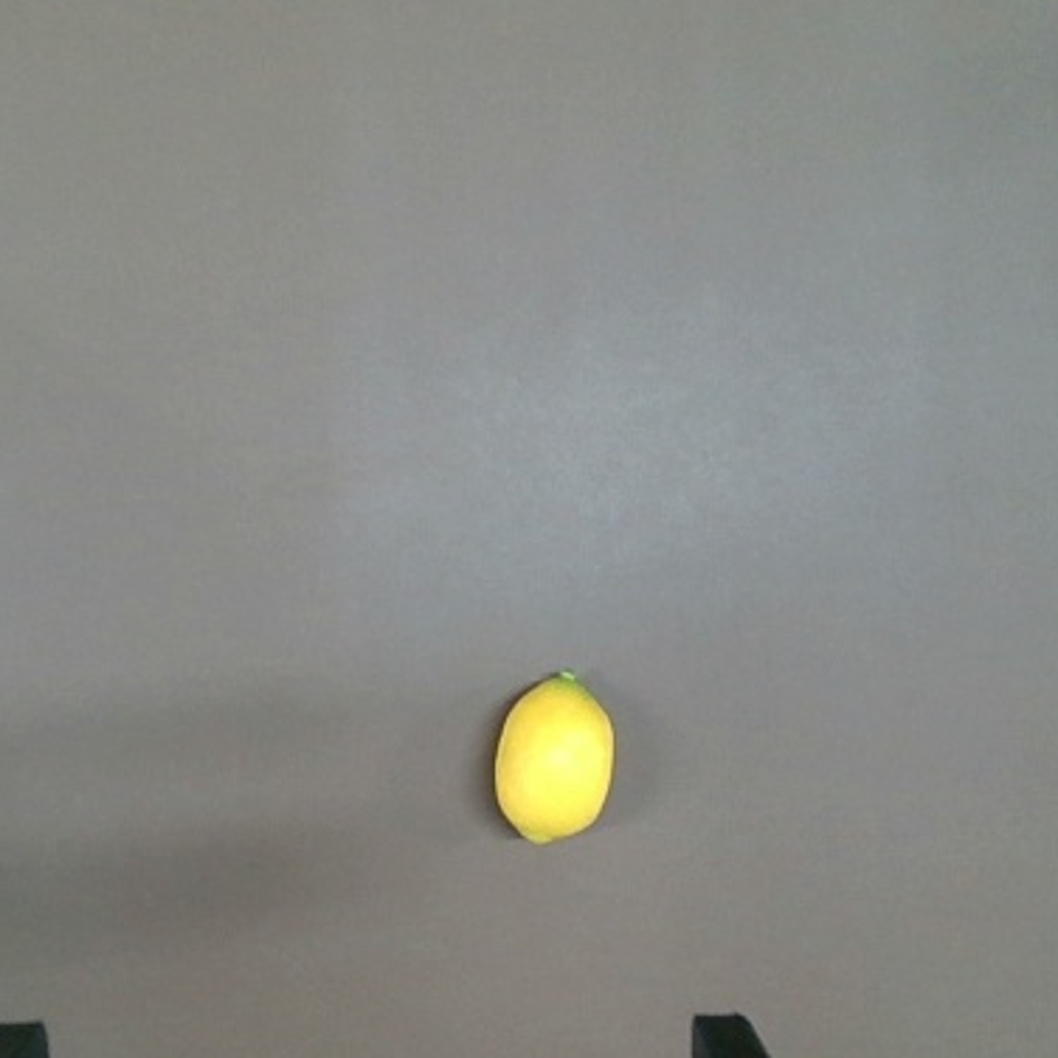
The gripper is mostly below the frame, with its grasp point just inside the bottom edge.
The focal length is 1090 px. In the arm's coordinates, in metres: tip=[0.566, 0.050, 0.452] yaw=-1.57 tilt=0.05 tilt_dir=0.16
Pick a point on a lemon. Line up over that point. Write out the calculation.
Lemon: at (555, 758)
Spot straight below the gripper: (426, 687)
Error right in the image ≈ 0.068 m
Error up in the image ≈ -0.032 m
Image right, in the arm's axes = (cos(yaw), sin(yaw)) = (cos(-1.57), sin(-1.57)) = (0.001, -1.000)
Image up, in the arm's axes = (-sin(yaw), cos(yaw)) = (1.000, 0.001)
Move = error right * image right + error up * image up = 0.068 * (0.001, -1.000) + (-0.032) * (1.000, 0.001) = (-0.032, -0.068) m
New position = tip + move = (0.566, 0.050) + (-0.032, -0.068) = (0.534, -0.018) m
Length of the move = sqrt((-0.032)^2 + (-0.068)^2) = 0.075 m
Lined up already (within 0.02 m)? 0.075 >= 0.02, so no
